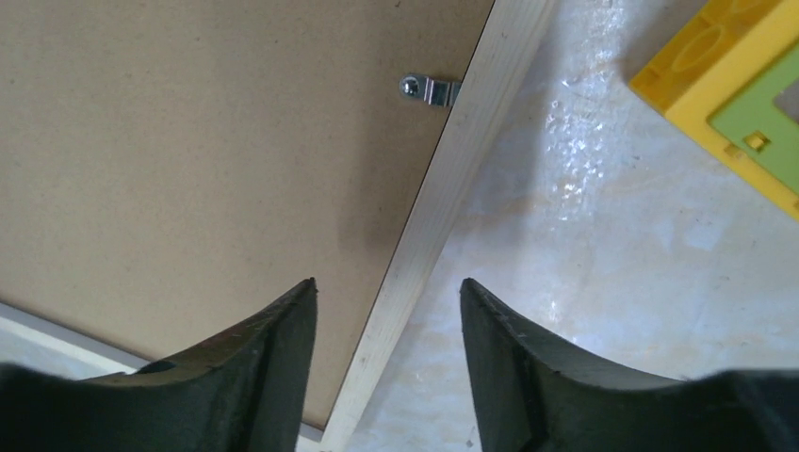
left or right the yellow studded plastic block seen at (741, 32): Right
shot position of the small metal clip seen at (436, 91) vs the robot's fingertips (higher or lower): Higher
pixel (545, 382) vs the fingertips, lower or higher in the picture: Lower
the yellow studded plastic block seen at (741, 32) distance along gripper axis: 1 centimeter
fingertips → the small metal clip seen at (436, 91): 7 centimeters
